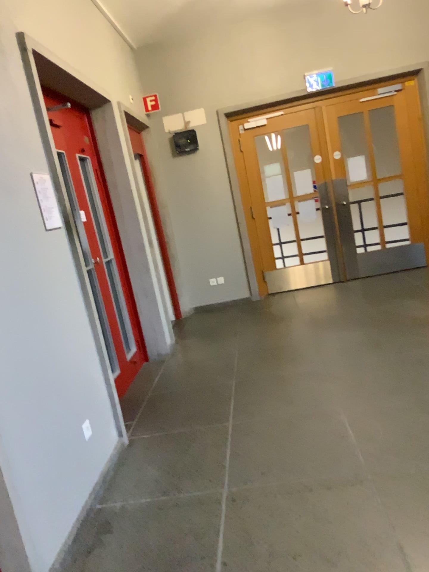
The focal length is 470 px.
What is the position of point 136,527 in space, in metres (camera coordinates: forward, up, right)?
(2.17, -1.14, -0.35)

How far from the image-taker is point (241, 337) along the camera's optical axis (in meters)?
4.80

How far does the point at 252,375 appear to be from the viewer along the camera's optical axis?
373 cm

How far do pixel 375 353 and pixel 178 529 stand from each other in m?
2.16

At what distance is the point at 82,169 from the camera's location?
152 inches

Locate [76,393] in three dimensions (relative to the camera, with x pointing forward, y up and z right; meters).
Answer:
(2.43, -0.58, -0.71)

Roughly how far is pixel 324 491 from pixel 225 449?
70 centimetres

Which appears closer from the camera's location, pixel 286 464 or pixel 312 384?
pixel 286 464

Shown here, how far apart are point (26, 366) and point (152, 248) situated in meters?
2.67

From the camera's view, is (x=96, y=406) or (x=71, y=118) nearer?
(x=96, y=406)

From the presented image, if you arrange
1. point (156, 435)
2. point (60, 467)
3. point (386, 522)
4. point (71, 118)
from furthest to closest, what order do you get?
1. point (71, 118)
2. point (156, 435)
3. point (60, 467)
4. point (386, 522)

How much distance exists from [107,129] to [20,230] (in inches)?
88.0

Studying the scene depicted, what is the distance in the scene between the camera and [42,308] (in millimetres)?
2256

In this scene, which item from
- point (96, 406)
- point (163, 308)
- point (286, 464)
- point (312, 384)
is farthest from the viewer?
point (163, 308)

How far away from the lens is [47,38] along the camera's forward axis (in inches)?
117

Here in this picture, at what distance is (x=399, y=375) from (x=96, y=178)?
286 cm

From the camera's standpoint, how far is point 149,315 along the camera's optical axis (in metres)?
4.46

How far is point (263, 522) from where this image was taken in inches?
80.0

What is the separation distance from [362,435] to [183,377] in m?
1.79

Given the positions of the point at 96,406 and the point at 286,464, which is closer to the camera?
the point at 286,464

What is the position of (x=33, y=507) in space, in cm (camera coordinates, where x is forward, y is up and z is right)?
(185, -89, -70)

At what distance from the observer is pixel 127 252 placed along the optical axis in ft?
14.2

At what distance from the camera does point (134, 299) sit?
4.35 m
